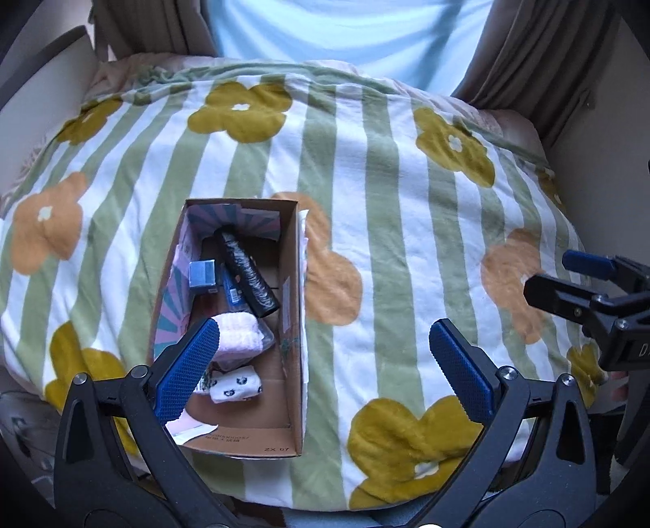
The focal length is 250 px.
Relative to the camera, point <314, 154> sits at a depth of 509 millimeters.
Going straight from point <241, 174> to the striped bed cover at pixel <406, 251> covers 364 millimeters.
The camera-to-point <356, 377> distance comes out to 353 millimeters.
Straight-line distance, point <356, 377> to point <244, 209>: 317 millimeters.
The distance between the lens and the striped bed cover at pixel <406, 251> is 461 millimeters.
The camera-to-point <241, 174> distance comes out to 471 millimeters.
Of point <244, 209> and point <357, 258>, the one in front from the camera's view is point <244, 209>.
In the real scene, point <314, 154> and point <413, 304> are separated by 366 millimeters, point to point.
